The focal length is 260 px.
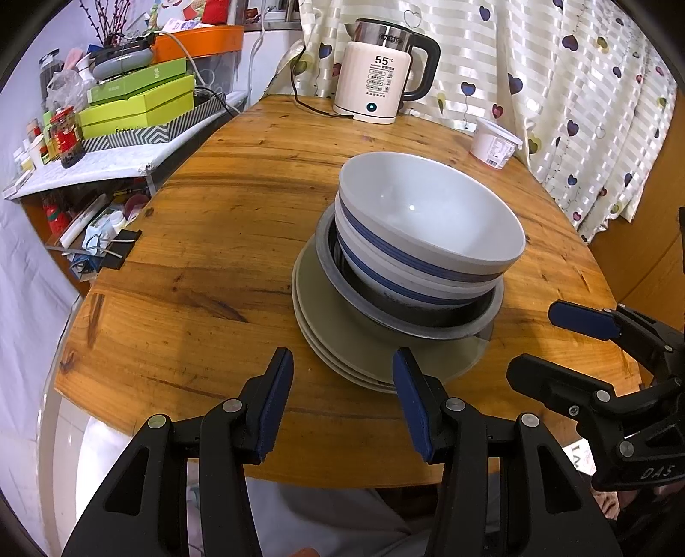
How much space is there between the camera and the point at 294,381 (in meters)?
0.161

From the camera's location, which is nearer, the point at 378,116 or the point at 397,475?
the point at 397,475

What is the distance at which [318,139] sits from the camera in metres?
0.373

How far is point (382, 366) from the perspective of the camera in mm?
144

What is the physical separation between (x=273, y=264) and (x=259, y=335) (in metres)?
0.065

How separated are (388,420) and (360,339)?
5.9cm

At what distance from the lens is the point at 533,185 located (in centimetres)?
49.0

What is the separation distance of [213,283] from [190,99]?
0.476 meters

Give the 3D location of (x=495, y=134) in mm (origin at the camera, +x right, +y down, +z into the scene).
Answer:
(317, -313, 403)

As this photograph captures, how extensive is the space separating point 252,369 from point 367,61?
542 millimetres

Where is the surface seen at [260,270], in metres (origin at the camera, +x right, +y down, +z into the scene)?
(-0.065, -0.014, 0.207)

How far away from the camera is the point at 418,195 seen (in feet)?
0.549

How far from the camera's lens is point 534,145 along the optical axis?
1.953ft

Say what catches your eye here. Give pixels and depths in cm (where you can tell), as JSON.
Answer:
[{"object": "round wooden table", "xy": [213, 256], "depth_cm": 20.8}, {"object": "metal-rimmed dark bowl", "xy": [428, 321]}, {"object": "white electric kettle", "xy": [376, 73], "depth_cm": 38.7}, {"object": "white plastic tub", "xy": [492, 142], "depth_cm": 42.1}, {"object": "heart-patterned curtain", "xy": [557, 86]}]

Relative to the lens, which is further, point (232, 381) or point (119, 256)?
point (119, 256)

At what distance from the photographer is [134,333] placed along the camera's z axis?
15.4 centimetres

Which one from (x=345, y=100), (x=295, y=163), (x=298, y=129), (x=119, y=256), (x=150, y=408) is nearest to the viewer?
(x=150, y=408)

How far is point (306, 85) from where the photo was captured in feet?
1.867
